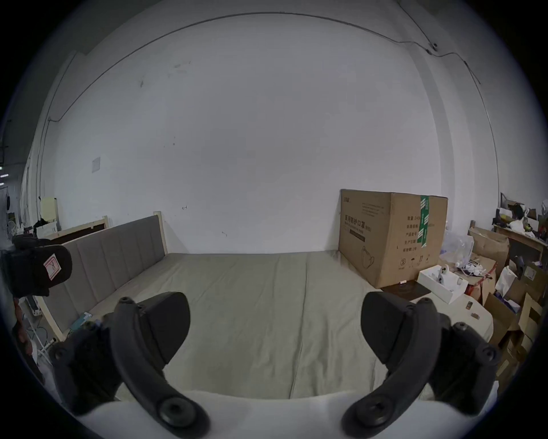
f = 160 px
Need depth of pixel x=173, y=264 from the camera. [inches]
approx. 40.8 inches
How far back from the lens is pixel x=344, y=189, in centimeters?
approx. 115.5 centimeters
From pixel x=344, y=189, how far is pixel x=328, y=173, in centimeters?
approx. 17.1 centimeters
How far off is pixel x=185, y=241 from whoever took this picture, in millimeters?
approx. 1255 millimeters
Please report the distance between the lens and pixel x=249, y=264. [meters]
approx. 1.064 meters
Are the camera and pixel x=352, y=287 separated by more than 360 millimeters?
yes
